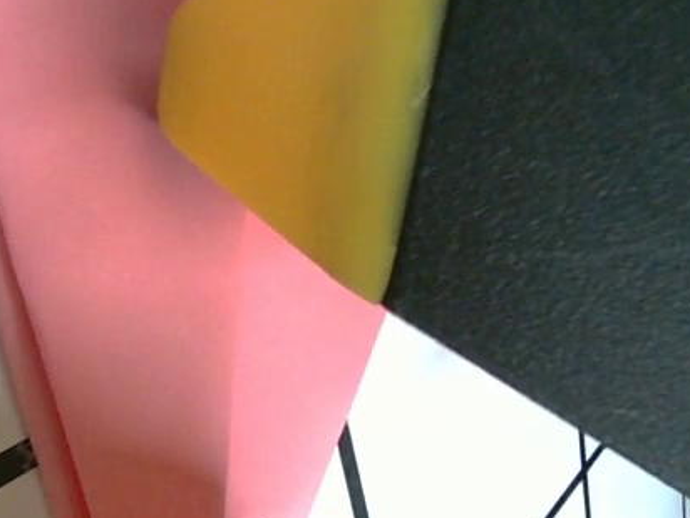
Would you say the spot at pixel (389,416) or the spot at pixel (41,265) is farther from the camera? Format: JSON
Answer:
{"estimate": "spot at pixel (389,416)"}
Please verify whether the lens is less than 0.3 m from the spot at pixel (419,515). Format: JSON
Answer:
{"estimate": true}
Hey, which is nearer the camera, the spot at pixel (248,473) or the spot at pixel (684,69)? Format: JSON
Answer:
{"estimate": "spot at pixel (684,69)"}
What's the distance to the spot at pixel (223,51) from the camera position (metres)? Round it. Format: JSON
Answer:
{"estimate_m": 0.07}
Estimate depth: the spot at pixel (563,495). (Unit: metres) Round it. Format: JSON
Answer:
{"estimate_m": 0.20}
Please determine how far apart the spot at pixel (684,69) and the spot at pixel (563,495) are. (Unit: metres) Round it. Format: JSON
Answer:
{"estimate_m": 0.18}
